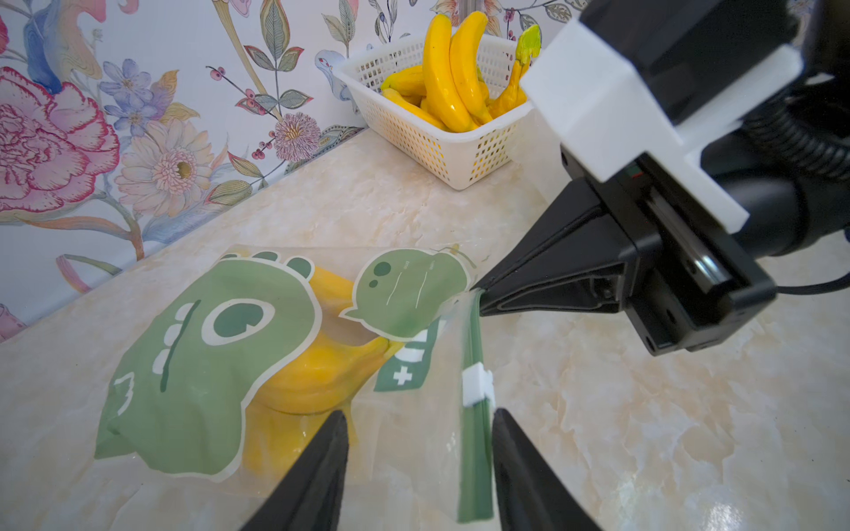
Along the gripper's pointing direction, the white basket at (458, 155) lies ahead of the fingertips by 32.0 centimeters.
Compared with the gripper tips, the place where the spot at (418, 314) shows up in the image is higher.
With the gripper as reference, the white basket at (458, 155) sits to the right.
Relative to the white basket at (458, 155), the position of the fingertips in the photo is lower.
